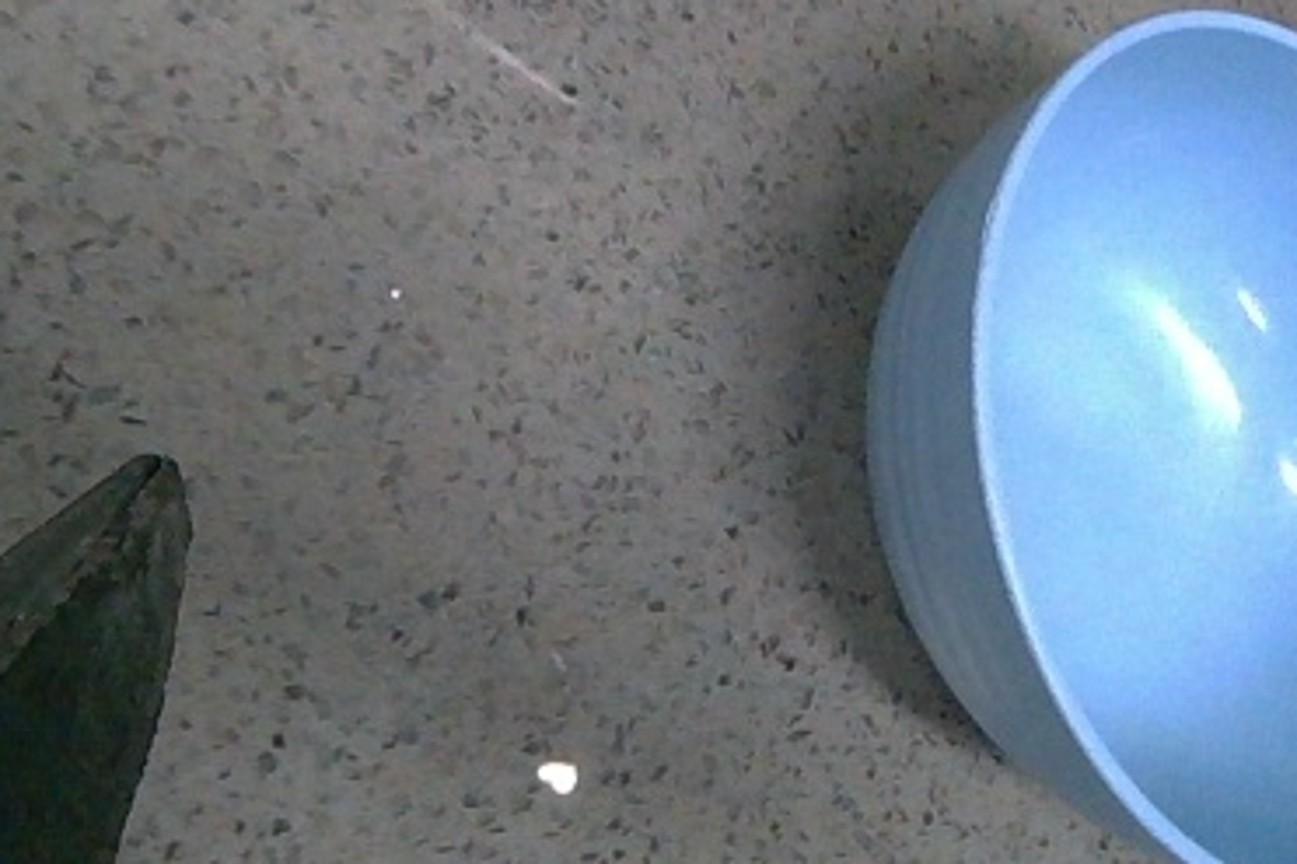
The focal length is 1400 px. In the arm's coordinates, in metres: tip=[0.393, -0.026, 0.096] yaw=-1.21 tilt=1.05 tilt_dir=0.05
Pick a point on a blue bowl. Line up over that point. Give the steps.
Blue bowl: at (1253, 452)
Where the gripper would land: (303, 689)
Offset right in the image ≈ 0.178 m
Offset up in the image ≈ 0.058 m
Image right, in the arm's axes = (cos(yaw), sin(yaw)) = (cos(-1.21), sin(-1.21)) = (0.353, -0.936)
Image up, in the arm's axes = (-sin(yaw), cos(yaw)) = (0.936, 0.353)
Move = offset right × image right + offset up × image up = 0.178 × (0.353, -0.936) + 0.058 × (0.936, 0.353) = (0.117, -0.146) m
New position = tip + move = (0.393, -0.026) + (0.117, -0.146) = (0.510, -0.172) m
Length of the move = √(0.117² + (-0.146)²) = 0.187 m
Lined up before moving (within 0.02 m)? 0.187 ≥ 0.02, so no
